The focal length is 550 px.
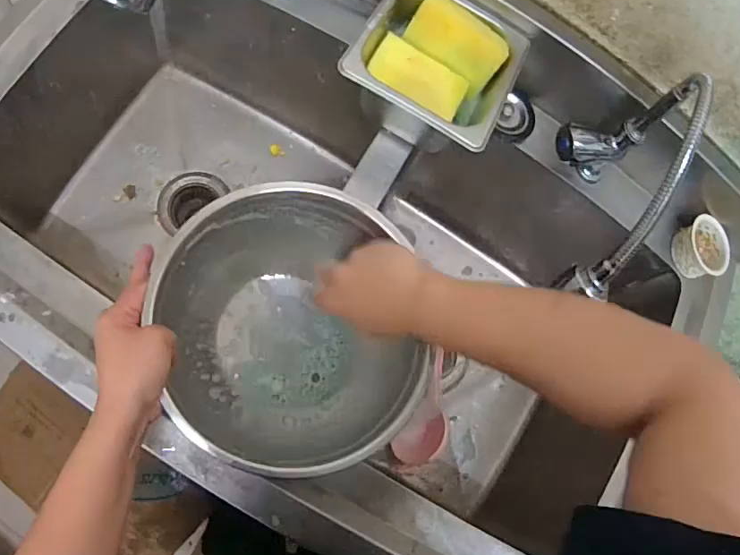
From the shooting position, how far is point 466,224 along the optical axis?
0.825 meters

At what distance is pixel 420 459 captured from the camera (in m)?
0.796

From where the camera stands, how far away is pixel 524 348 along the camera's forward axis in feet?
1.188

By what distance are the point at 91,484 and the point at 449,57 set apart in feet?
1.732

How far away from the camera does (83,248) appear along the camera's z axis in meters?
0.772

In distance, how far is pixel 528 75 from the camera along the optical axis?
2.085 ft

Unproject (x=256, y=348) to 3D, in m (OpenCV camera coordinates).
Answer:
(-0.108, 0.068, 0.519)

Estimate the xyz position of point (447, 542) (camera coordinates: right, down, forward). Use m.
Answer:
(0.089, 0.267, 0.518)

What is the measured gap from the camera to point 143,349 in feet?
1.203

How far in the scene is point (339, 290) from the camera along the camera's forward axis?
1.507ft

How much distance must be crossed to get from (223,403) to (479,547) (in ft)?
1.009

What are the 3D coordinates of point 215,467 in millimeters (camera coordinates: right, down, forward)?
(-136, 175, 471)

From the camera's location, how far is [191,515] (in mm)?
1210

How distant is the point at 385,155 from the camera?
596 millimetres

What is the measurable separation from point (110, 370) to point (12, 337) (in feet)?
0.595
